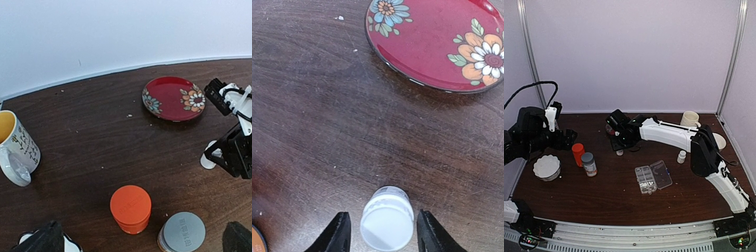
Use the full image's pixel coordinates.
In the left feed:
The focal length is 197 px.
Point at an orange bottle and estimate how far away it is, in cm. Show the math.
Pixel: (131, 208)
Endpoints: (110, 209), (151, 209)
Span in the image = 151 - 110 = 41 px
True span: about 5.0 cm
Depth = focal length * true span / span in the image = 197 * 5.0 / 41 = 24.0 cm
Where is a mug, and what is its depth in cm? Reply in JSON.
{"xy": [6, 143], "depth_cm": 27.2}
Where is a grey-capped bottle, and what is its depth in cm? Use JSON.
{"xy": [182, 233], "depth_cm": 21.0}
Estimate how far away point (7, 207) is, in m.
0.317
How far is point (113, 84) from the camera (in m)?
0.522
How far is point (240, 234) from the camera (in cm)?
7.8
